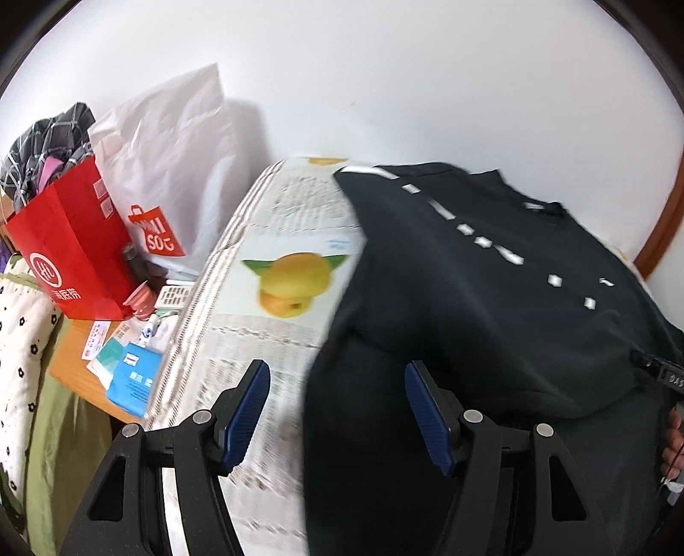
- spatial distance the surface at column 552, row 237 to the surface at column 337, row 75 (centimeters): 36.3
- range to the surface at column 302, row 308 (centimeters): 17.9
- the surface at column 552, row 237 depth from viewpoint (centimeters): 26.0
